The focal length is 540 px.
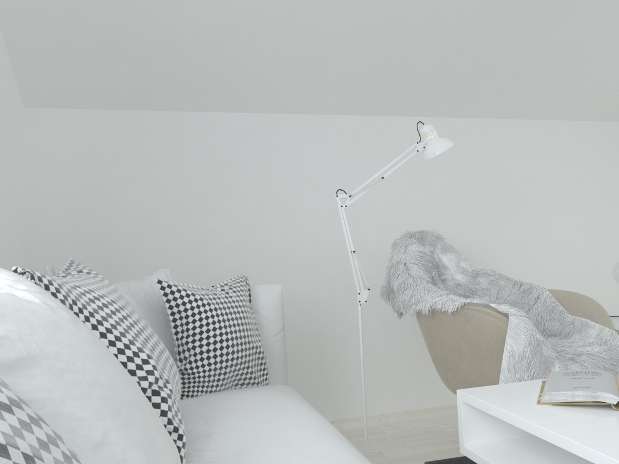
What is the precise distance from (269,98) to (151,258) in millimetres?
996

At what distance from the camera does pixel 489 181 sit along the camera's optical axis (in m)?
3.17

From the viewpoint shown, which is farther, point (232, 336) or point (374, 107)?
point (374, 107)

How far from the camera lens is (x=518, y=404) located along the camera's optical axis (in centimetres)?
126

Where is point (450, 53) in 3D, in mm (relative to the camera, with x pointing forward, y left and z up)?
(2726, -708, 894)

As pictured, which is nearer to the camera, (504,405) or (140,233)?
(504,405)

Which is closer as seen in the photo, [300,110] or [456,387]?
[456,387]

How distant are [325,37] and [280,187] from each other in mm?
774

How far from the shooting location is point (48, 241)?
2534 millimetres

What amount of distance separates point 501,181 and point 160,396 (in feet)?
8.52

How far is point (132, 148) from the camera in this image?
8.71ft

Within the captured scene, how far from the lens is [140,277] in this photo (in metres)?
2.63

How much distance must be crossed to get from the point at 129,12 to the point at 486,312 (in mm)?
1824

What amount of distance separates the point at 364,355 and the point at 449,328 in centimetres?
102

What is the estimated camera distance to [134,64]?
8.03ft

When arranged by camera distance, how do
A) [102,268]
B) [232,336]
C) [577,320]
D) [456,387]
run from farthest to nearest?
[102,268] > [577,320] > [456,387] > [232,336]

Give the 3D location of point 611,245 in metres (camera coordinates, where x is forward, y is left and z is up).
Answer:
(3.38, -1.87, -0.08)

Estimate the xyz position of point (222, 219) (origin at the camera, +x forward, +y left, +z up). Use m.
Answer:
(2.75, 0.44, 0.07)

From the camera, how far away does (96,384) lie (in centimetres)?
72

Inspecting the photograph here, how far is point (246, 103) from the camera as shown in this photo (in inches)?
109

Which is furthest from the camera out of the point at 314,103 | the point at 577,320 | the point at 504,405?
the point at 314,103

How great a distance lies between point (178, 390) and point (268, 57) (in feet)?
5.77

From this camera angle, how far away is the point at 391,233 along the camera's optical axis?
2.99 metres
